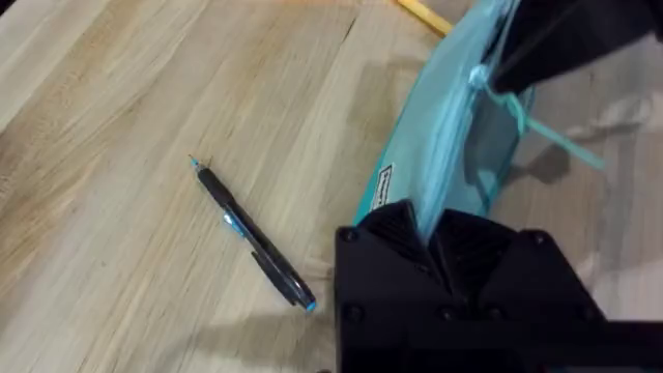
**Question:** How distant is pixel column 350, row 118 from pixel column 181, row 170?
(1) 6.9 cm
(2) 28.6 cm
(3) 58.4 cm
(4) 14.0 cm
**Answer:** (4)

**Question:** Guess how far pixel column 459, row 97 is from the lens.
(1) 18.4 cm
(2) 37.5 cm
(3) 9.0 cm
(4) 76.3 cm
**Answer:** (1)

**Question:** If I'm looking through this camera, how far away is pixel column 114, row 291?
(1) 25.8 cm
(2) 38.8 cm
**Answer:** (1)

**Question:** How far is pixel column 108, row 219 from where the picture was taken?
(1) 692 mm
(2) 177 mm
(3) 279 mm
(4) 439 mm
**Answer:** (3)

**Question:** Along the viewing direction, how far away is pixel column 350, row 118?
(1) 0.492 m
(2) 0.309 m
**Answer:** (2)

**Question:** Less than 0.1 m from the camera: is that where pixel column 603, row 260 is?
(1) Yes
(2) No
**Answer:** (2)

